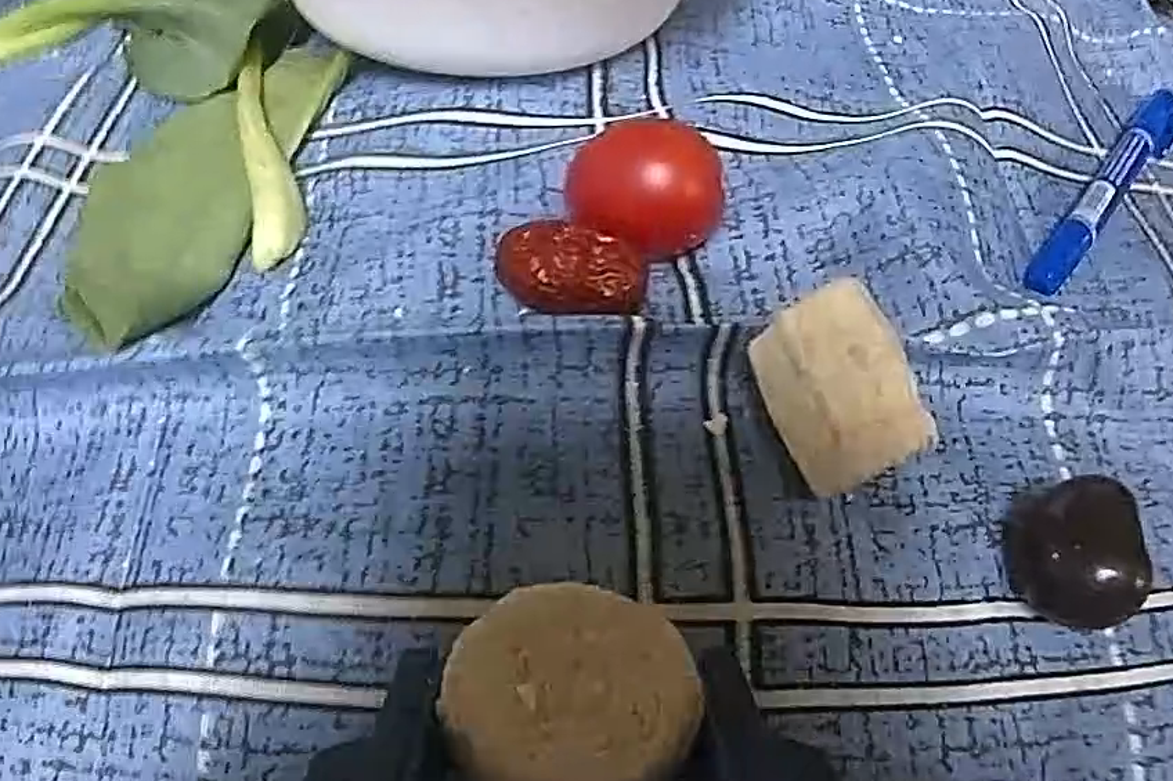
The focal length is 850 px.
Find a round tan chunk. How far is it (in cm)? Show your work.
Pixel: (571, 704)
Edge pixels: (441, 680), (696, 733)
Size in the image = sqrt((696 - 441)^2 + (733 - 680)^2) = 260 px
Actual size: about 3.2 cm
Depth = focal length * actual size / size in the image = 850 * 3.2 / 260 = 10.5 cm
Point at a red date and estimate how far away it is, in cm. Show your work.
Pixel: (571, 268)
Edge pixels: (494, 264), (649, 268)
Size in the image = sqrt((649 - 494)^2 + (268 - 264)^2) = 155 px
Actual size: about 3.0 cm
Depth = focal length * actual size / size in the image = 850 * 3.0 / 155 = 16.5 cm
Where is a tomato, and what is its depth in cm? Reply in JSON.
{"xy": [648, 185], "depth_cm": 16.0}
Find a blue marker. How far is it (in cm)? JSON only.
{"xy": [1104, 192], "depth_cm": 18.6}
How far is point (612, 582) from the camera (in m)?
0.14
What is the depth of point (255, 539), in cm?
13.9
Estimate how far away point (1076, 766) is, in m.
0.12
